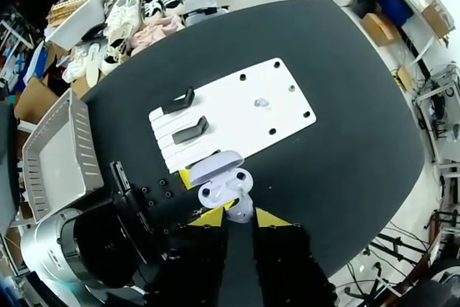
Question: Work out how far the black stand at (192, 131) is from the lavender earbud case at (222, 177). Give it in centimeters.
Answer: 16.2 centimeters

